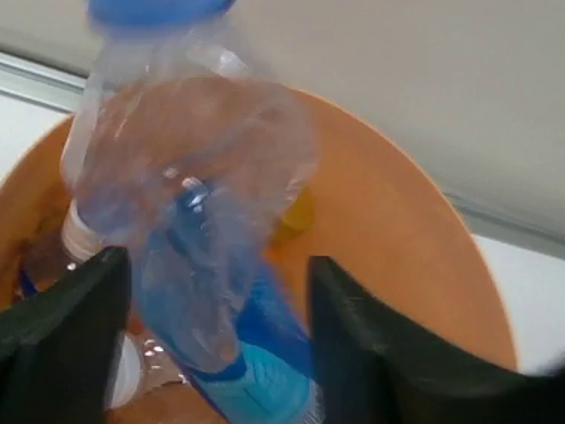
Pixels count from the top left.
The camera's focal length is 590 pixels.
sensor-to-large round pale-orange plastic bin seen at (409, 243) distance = 31.3 centimeters.
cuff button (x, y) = Cuff button not visible.
